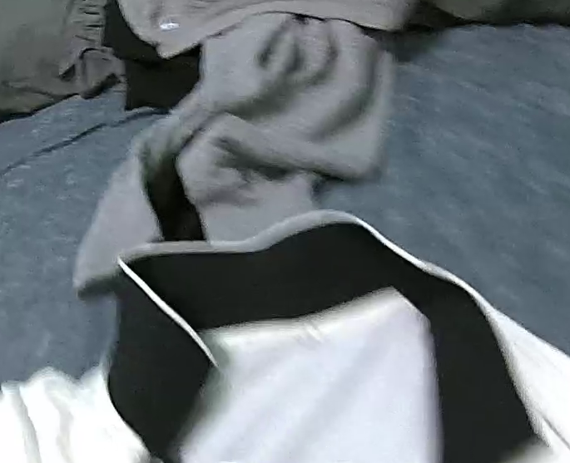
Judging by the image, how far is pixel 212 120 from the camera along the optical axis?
0.359 meters

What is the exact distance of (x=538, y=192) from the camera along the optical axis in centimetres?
30.7

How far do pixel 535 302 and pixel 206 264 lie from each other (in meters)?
0.181

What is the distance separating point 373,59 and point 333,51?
3.7 centimetres

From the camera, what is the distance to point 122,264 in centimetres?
26.8

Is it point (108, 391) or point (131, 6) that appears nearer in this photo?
point (108, 391)

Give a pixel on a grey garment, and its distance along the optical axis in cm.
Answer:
(278, 32), 42.9 cm

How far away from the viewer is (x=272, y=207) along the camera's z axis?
0.336 metres

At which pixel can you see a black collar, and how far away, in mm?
(328, 273), 272 mm

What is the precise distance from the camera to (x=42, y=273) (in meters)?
0.371

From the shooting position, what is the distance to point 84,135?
1.753 ft

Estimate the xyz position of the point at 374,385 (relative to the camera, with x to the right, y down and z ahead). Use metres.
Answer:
(0.043, 0.072, 0.232)

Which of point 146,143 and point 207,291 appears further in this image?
point 146,143

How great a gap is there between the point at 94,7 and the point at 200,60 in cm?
23.1

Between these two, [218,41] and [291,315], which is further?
[218,41]

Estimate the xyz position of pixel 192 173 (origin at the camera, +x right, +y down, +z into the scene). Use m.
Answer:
(-0.062, -0.041, 0.341)

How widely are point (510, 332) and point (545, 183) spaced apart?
0.434ft

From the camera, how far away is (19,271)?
0.382 m

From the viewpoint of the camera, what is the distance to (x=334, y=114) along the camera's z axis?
0.393 metres
